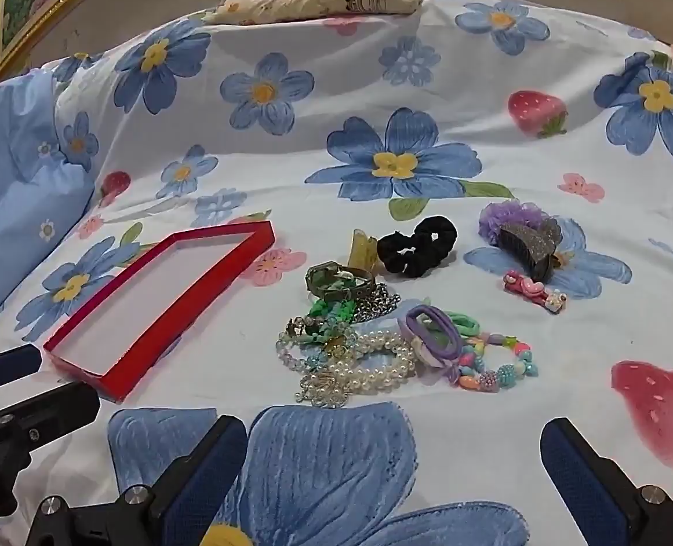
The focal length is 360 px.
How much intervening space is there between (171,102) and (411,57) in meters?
0.485

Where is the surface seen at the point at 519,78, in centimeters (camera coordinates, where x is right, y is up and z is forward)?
(31.5, 37.3, 52.6)

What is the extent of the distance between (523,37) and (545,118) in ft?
0.581

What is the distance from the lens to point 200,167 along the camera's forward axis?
672 millimetres

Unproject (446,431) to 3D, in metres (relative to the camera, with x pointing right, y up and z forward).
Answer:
(0.058, -0.085, 0.172)

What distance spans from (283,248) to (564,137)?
0.516 m

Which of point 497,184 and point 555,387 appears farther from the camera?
point 497,184

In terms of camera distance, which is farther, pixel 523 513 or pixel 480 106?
pixel 480 106

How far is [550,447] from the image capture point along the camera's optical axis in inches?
3.29

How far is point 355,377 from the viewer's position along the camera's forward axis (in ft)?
0.749

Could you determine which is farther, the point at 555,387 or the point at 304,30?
the point at 304,30

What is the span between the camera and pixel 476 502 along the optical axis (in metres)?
0.138

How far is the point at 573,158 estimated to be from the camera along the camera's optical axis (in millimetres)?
496

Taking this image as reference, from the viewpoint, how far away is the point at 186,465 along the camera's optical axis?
0.256 feet

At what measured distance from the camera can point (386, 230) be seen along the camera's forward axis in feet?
1.384

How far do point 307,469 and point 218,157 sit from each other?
0.651m

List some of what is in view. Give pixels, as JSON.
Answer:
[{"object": "clear-bead bracelet", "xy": [288, 354]}, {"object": "metal chain", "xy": [378, 304]}, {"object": "multicoloured bead bracelet", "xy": [500, 368]}]

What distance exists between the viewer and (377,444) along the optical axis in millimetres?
171
